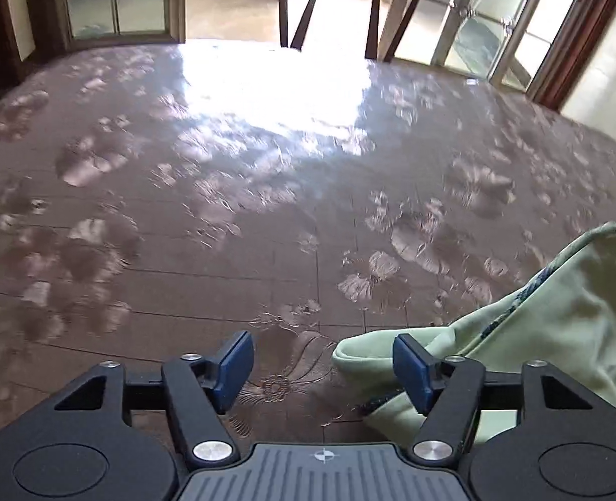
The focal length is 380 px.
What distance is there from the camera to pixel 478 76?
7.010 ft

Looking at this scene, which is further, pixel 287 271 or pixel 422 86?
pixel 422 86

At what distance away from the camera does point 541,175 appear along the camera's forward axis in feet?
1.361

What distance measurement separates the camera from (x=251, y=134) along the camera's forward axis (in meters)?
0.367

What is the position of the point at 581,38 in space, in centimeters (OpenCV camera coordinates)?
(170.5, -135.5, 161.7)

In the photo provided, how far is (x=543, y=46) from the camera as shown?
1858mm

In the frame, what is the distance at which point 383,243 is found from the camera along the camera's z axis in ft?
1.012

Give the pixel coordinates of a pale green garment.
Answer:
[572, 316]

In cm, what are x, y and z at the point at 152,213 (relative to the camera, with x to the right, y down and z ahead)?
(-13.0, -3.1, 29.3)

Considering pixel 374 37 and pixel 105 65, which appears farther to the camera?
pixel 374 37

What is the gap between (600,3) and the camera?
1.374 m

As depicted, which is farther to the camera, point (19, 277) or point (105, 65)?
point (105, 65)

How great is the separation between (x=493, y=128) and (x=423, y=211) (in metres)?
0.234

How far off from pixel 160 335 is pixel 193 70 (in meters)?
0.352

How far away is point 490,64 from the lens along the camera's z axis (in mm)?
2064

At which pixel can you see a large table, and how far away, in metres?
(171, 215), 0.295 metres

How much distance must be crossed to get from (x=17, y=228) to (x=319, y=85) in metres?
0.378

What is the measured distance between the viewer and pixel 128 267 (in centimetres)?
26.1

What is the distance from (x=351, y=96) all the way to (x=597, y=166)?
16.80 inches
